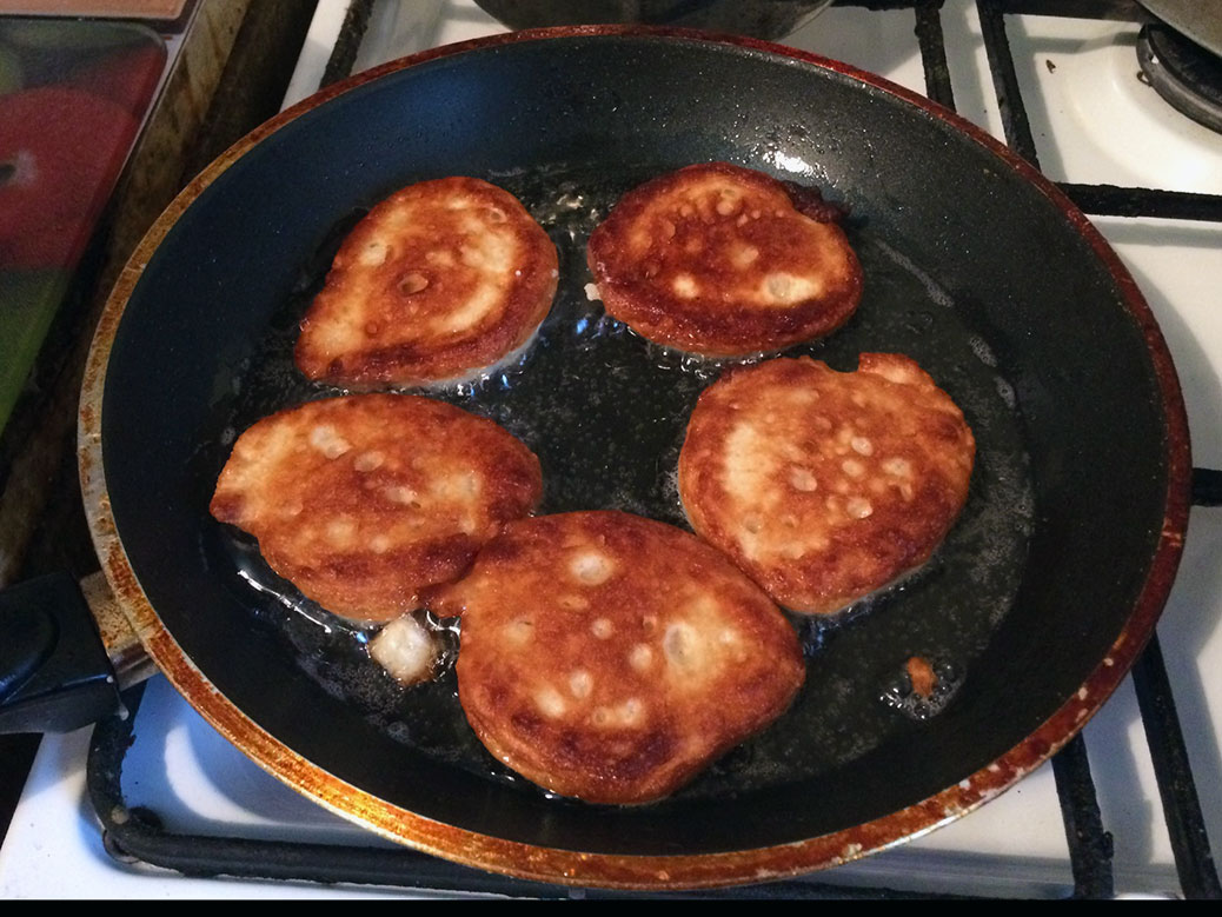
**Question:** How far back from the lens is the frying pan?
Options: 15.5cm | 33.3cm | 71.3cm | 153.1cm
**Answer:** 33.3cm

**Question:** Could you tell me how far apart the frying pan near (619, 446) and the spot at pixel (593, 268) really are?
Options: 3.4cm | 5.3cm
**Answer:** 5.3cm

**Question:** Figure out whether the spot at pixel (593, 268) or the round pancake near (613, 655) is nearer the camera.
Options: the spot at pixel (593, 268) | the round pancake near (613, 655)
**Answer:** the round pancake near (613, 655)

